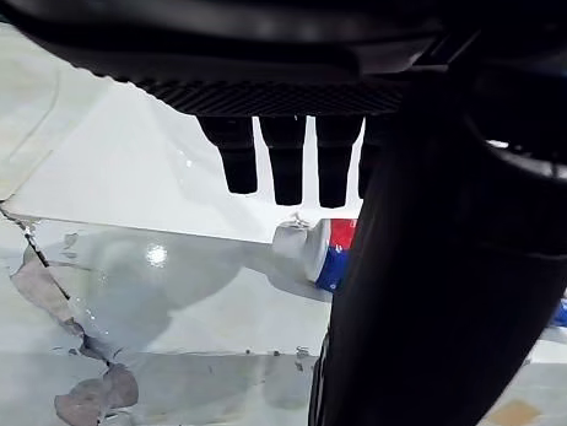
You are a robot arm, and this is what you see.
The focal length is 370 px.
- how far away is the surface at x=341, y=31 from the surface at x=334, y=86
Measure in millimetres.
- Approx. 14 mm.
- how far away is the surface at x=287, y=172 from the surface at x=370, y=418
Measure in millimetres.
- Approx. 102 mm.
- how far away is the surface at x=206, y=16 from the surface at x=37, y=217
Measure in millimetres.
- Approx. 211 mm.
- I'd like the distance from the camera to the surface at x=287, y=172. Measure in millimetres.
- Approx. 148 mm.
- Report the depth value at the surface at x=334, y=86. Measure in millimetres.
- Approx. 62 mm.
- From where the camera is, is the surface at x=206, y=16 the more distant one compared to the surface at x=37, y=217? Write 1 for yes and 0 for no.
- 0
